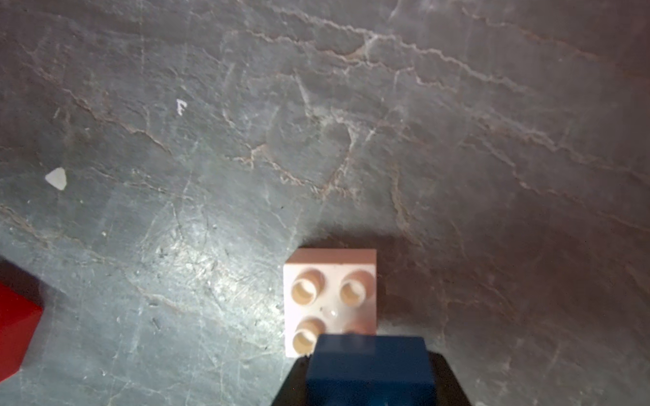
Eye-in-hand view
Prompt: Depth reading at the surface at [418, 372] (centimetres)? Reply in plain English.
Response: Roughly 8.2 cm.

Prompt: Work out how far the surface at [354, 14] is from the surface at [397, 348]. Give it in centimetres. Reply in plain English.
Response: The distance is about 10.7 cm.

Prompt: How far is the surface at [428, 122] from me, looking through this camera (centimetres)? Reply in plain English.
Response: 11.9 cm, roughly.

Prompt: Between the surface at [586, 39] and the surface at [180, 17], which is further from where the shot was taken? Reply in plain English.
Response: Probably the surface at [180, 17].

Prompt: Can you tell how far the surface at [509, 132] is from the camera (centimetres)? Reply in plain English.
Response: Estimated at 11.5 cm.

Prompt: Estimate depth: the surface at [354, 14]. Give it in centimetres. Reply in plain English.
Response: The camera is 11.9 cm from the surface at [354, 14].

Prompt: How far away does the surface at [397, 348] sit from the point where this was shot (centimetres)? Reply in plain English.
Response: 9.2 cm or so.

